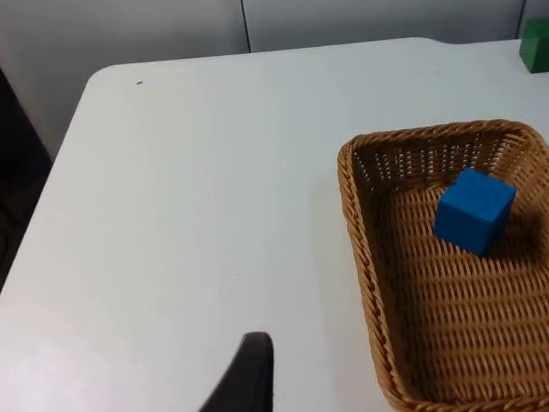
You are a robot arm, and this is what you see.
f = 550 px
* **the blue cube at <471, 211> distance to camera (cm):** 48.3
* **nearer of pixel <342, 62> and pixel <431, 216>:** pixel <431, 216>
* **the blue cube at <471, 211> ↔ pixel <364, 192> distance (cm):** 11.8
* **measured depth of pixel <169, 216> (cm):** 61.1
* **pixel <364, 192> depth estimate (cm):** 56.8
